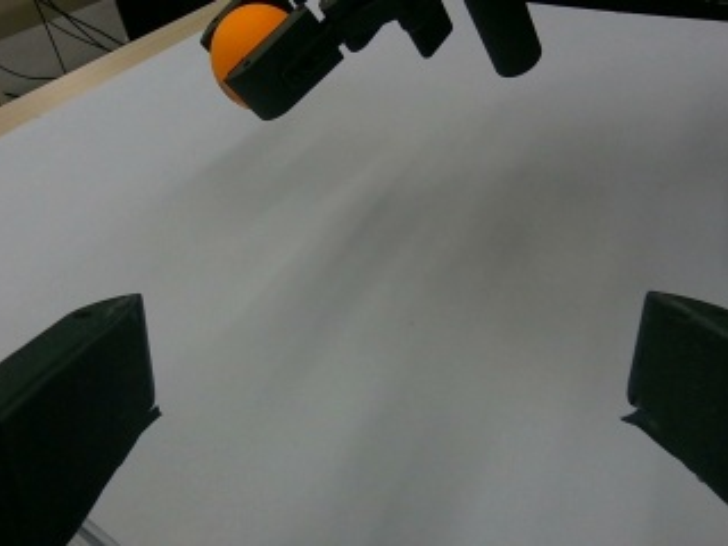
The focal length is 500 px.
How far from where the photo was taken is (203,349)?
23.6 cm

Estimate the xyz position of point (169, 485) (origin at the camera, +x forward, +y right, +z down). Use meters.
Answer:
(0.191, -0.077, 0.084)

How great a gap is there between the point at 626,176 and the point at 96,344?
13.33 inches

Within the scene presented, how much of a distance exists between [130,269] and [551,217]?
0.811 ft

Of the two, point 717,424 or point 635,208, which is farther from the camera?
point 635,208

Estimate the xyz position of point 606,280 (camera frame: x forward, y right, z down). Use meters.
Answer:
(0.263, 0.127, 0.004)

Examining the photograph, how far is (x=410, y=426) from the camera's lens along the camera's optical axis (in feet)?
0.68

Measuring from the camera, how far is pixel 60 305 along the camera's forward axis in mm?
257

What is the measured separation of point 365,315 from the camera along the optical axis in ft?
0.82

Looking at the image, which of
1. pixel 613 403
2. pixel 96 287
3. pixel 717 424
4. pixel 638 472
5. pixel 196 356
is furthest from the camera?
pixel 96 287

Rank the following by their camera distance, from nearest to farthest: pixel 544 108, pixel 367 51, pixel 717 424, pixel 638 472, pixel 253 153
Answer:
pixel 717 424
pixel 638 472
pixel 253 153
pixel 544 108
pixel 367 51

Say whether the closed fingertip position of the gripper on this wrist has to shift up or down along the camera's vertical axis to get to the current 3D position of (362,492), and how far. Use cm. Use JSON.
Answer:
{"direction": "down", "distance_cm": 7.7}

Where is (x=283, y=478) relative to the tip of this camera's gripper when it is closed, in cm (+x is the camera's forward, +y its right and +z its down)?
(7.9, -3.8, 7.3)

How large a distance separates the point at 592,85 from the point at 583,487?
0.34 meters

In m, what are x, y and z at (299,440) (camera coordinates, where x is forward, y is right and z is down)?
(0.204, -0.027, 0.069)

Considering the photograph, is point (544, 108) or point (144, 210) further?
point (544, 108)

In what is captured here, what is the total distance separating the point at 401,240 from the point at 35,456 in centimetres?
24.0

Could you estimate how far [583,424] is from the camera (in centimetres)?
20.7

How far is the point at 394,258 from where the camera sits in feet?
0.91

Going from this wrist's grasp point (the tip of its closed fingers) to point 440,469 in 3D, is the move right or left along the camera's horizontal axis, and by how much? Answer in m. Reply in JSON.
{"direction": "right", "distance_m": 0.023}

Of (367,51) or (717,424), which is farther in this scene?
(367,51)

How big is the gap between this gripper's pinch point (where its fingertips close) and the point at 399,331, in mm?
131

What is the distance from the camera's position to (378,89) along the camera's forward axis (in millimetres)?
415

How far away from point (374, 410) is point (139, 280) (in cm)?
14.9

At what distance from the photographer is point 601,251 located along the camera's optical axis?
27.8cm

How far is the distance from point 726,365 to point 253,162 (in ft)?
1.03

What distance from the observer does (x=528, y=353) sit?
0.23 metres
